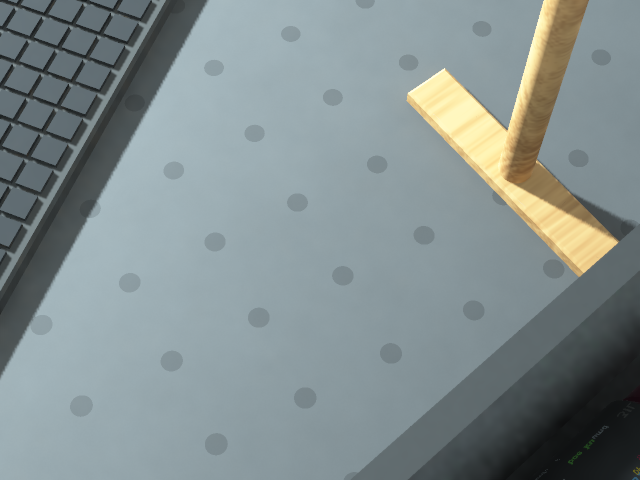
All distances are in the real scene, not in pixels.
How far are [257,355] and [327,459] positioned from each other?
71 mm

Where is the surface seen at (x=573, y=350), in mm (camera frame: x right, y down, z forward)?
(102, 44, 509)

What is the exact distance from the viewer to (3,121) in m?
0.747

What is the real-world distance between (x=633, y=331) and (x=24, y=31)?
0.411 m

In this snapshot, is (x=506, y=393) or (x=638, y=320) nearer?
(x=506, y=393)

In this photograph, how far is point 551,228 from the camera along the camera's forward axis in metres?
0.726

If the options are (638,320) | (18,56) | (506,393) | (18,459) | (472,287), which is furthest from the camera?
(18,56)

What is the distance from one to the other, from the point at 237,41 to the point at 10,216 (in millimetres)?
183

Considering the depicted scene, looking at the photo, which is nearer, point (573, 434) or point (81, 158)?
point (573, 434)

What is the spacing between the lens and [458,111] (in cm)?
76.1

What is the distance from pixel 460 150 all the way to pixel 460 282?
84 millimetres

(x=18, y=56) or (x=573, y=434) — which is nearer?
(x=573, y=434)

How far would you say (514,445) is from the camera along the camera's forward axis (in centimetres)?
59.1

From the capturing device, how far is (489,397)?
459 millimetres

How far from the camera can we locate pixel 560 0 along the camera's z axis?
1.930ft

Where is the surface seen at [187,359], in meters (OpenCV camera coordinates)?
(-0.073, 0.066, 0.699)

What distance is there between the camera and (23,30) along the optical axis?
2.550 ft

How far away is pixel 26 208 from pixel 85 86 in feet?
0.292

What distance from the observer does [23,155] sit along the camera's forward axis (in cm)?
74.0

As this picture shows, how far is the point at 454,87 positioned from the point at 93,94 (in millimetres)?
218

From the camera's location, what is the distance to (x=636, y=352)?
682 mm

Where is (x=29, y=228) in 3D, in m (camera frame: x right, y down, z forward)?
(-0.165, -0.007, 0.719)

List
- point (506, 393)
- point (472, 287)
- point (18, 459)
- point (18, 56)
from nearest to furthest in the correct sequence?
point (506, 393) → point (18, 459) → point (472, 287) → point (18, 56)
